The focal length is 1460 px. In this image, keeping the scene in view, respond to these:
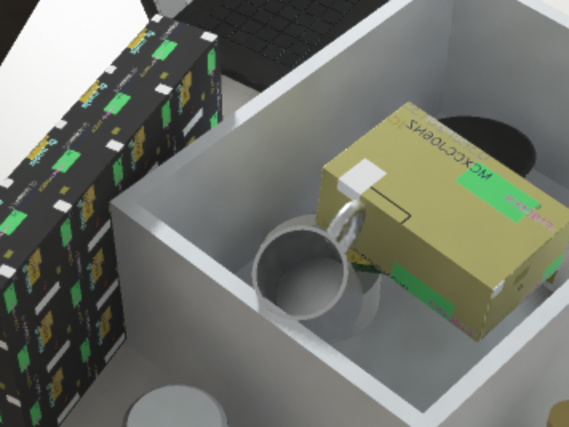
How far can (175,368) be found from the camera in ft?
3.781

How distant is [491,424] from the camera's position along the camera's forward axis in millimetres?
1021

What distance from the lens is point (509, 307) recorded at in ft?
3.517

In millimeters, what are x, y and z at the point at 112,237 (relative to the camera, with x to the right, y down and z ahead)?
(-130, 18, 1102)

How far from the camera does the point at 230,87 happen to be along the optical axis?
1405 millimetres

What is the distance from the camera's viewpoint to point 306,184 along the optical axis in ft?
4.114

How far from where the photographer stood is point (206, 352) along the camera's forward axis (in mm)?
1093

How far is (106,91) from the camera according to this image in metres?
1.104

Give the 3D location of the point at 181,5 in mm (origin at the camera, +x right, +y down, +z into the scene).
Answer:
(-102, -205, 1449)

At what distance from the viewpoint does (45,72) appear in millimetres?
1418

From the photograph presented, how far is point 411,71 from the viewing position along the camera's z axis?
50.82 inches
